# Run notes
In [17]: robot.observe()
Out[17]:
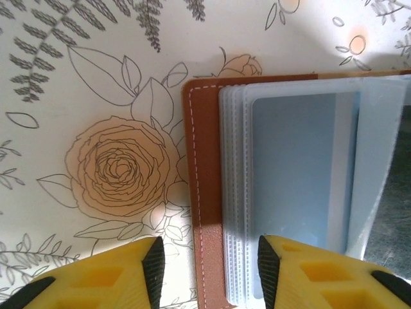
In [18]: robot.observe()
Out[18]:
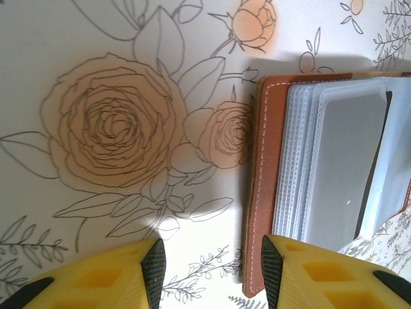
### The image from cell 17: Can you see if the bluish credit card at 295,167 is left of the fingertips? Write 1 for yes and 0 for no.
0

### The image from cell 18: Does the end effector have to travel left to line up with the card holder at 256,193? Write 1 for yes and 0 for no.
0

